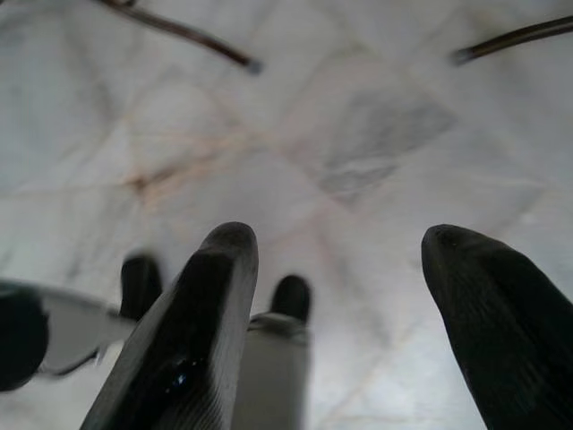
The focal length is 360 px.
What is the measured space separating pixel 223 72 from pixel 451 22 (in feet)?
1.599

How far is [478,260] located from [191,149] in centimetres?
67.7

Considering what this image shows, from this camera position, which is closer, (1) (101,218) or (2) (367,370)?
(2) (367,370)

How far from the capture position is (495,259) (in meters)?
0.072

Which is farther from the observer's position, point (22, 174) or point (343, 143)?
point (22, 174)

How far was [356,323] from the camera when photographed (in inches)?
24.21

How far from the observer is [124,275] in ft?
1.846

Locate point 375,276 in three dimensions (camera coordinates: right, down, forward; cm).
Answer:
(15.2, 10.7, 61.9)

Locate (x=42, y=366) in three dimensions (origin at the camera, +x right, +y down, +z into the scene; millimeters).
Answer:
(-250, 156, 369)

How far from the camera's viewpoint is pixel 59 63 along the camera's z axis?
83.8cm

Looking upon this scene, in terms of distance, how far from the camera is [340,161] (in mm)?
651

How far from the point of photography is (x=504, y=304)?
2.46 inches

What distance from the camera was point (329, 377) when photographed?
613 mm

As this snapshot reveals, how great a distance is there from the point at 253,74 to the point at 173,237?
351 millimetres

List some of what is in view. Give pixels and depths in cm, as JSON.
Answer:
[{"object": "marble floor", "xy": [359, 135], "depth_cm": 65.2}]

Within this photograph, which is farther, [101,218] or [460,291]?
[101,218]

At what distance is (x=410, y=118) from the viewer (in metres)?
0.648

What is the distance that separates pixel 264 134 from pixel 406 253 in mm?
332
